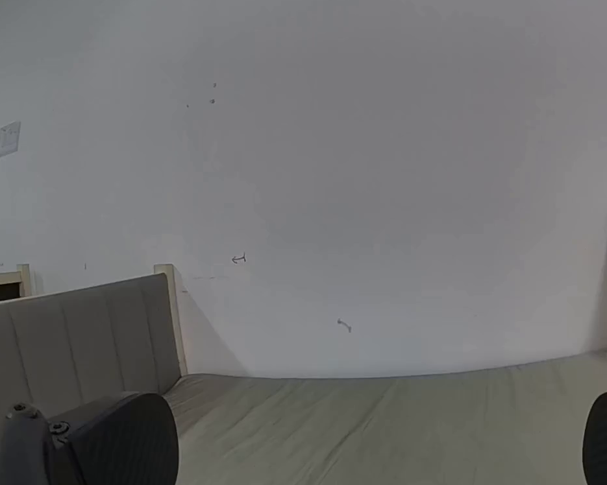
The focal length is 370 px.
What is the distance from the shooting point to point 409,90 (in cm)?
106.0

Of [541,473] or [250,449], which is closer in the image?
[541,473]

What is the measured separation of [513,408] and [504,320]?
35.0 cm

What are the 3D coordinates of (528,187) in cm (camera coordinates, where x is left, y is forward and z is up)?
(-69.2, 98.0, 16.8)

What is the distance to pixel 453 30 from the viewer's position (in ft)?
3.31

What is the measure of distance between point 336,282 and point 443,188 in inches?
17.49

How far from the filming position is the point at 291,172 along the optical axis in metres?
1.17

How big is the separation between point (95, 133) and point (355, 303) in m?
1.25

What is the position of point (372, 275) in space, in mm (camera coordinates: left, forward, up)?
(-210, 1120, -103)

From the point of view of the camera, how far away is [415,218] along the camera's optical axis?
107.8 centimetres

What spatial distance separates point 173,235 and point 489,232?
1072 mm

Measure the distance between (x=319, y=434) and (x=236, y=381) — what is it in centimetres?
45.9

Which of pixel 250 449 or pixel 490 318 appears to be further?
pixel 490 318

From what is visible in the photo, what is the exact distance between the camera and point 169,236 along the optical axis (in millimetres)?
1294

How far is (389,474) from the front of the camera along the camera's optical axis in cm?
60.2

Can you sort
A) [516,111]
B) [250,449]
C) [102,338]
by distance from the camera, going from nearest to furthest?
[250,449]
[102,338]
[516,111]

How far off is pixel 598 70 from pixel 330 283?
1187 mm

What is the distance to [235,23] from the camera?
120.3 centimetres

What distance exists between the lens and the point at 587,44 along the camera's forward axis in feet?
2.88

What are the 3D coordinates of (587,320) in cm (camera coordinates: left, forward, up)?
(-91.8, 94.5, -28.3)

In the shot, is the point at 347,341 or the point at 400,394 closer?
the point at 400,394

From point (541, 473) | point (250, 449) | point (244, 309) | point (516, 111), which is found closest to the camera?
point (541, 473)

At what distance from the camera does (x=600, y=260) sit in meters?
0.93
